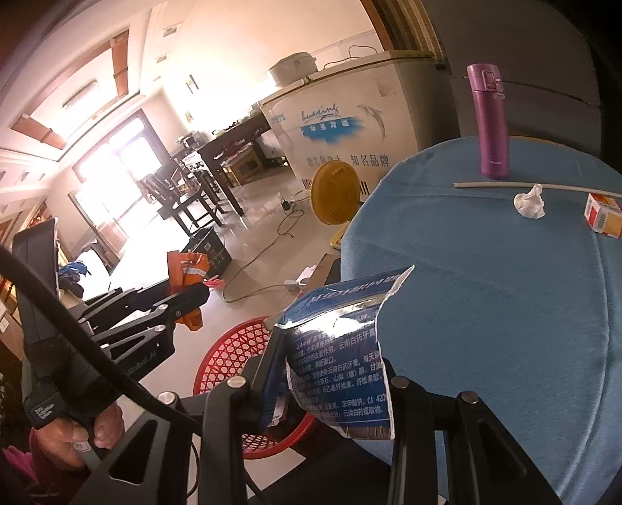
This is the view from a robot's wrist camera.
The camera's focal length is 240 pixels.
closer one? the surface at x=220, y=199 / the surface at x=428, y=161 surface at x=428, y=161
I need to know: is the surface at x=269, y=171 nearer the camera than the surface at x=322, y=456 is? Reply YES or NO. NO
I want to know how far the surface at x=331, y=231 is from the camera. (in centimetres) 146
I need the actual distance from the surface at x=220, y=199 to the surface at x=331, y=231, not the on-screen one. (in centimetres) 214
